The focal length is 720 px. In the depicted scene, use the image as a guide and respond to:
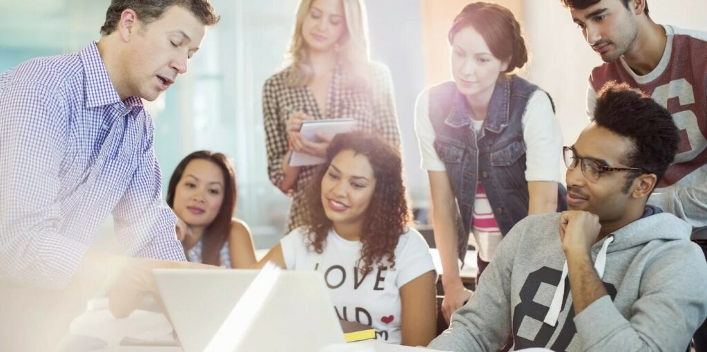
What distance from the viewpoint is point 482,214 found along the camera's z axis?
2.33m

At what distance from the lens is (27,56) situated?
488 cm

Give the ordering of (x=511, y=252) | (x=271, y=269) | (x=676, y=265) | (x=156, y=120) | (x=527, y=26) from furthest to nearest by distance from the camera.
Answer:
(x=156, y=120)
(x=527, y=26)
(x=511, y=252)
(x=676, y=265)
(x=271, y=269)

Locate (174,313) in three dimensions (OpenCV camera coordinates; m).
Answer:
(-0.28, 0.22, 1.15)

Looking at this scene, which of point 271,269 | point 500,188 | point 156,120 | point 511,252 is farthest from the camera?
point 156,120

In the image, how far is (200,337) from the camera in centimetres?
116

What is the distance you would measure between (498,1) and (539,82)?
17.0 inches

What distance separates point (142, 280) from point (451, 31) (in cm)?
133

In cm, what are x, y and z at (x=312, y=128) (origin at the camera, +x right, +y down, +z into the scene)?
(-14, -16, 247)

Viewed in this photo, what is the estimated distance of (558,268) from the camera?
1.54 metres

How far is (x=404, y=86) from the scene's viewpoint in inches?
195

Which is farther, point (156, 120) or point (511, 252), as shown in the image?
point (156, 120)

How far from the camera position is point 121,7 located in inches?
67.3

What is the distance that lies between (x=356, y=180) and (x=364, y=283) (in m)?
0.33

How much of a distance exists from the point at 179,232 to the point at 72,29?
3.04 m

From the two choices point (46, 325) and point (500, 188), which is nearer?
point (46, 325)

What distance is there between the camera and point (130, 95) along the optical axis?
5.74ft

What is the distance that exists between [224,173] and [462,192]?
917 millimetres

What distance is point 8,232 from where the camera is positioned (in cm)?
143

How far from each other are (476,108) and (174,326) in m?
1.39

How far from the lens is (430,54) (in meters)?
3.66

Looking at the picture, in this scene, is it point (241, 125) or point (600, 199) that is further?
point (241, 125)

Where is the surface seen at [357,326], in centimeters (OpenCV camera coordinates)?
(1, 39, 187)
